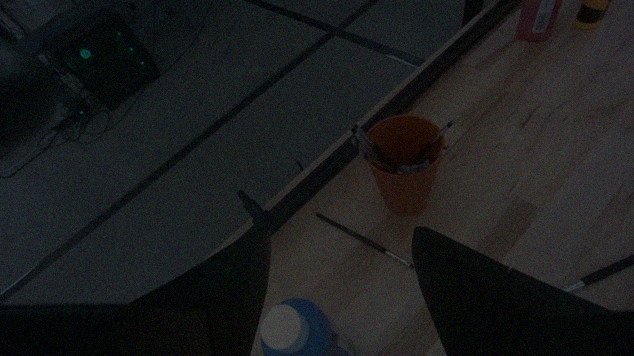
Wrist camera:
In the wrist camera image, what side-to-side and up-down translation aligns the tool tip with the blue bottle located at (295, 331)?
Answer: left by 25mm; down by 100mm
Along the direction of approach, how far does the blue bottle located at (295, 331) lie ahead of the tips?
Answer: 58mm
